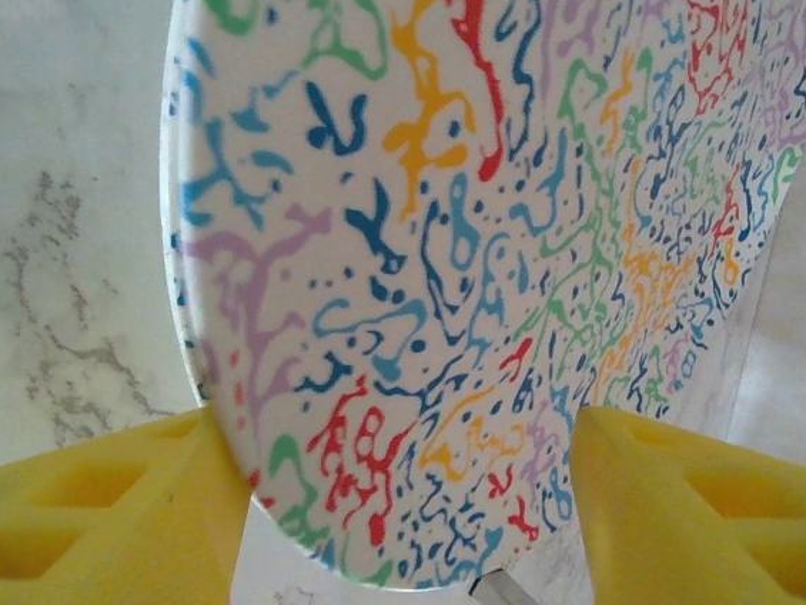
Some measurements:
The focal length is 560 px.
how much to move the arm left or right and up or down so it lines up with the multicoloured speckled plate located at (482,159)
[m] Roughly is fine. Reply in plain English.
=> The gripper is lined up with the multicoloured speckled plate located at (482,159) once it moves 0.01 m right and 0.04 m up.
